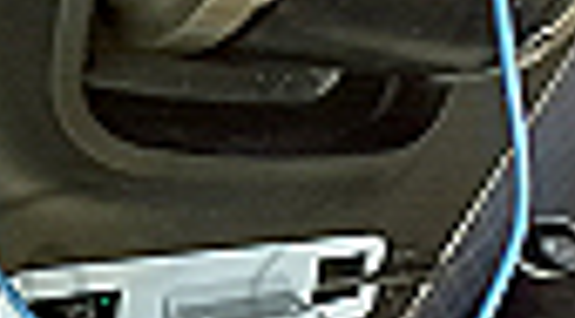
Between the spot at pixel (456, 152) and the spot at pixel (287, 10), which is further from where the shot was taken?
the spot at pixel (456, 152)
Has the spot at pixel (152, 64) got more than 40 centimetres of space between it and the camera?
no
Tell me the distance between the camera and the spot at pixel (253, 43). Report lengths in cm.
18.6 centimetres
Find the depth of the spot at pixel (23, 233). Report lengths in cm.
21.5 centimetres
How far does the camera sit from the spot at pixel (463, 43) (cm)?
22.7 centimetres
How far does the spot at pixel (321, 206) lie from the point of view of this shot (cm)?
31.2 centimetres
